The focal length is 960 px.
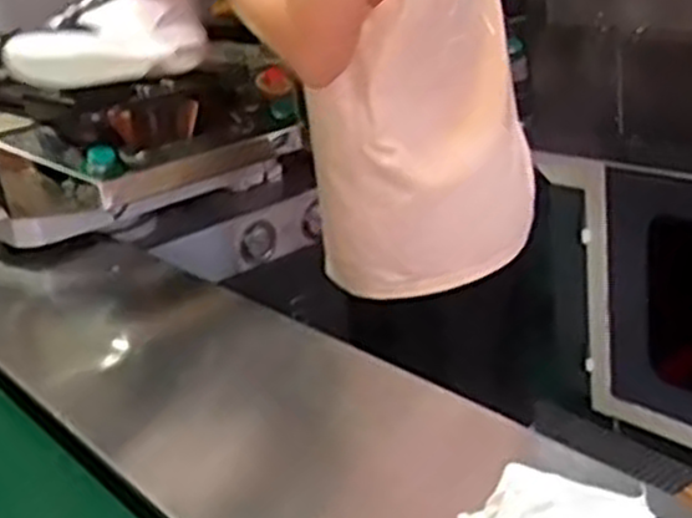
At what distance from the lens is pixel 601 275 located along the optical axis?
2048 mm

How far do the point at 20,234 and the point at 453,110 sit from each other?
0.678 meters

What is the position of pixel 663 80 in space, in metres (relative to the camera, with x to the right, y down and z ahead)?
(0.565, -0.318, 1.706)

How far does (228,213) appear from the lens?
73.27 inches

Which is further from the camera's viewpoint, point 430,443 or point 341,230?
point 341,230

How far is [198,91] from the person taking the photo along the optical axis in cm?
151.2

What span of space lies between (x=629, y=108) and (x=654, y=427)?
702mm

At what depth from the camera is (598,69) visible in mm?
1797

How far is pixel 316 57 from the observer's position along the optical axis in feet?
3.400

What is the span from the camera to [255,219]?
70.34 inches

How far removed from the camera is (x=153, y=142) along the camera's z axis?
1482 millimetres

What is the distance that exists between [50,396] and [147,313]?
0.595ft

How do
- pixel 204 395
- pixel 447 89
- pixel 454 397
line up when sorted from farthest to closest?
pixel 204 395 > pixel 447 89 > pixel 454 397

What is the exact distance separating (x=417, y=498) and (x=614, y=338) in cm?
116.0

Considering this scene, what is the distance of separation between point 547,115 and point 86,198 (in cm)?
103.6

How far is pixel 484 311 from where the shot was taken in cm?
217.5

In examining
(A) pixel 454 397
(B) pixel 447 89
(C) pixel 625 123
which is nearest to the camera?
(A) pixel 454 397

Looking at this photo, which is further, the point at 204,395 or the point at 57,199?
the point at 57,199

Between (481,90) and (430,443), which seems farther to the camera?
(481,90)

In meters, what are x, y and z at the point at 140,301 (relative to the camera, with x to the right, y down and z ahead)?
(-0.279, 0.058, 1.290)

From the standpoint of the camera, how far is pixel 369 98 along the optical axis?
1.063 metres

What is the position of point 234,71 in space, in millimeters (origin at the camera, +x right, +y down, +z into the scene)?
(-175, -294, 1490)

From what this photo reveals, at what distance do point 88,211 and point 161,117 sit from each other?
0.233 m
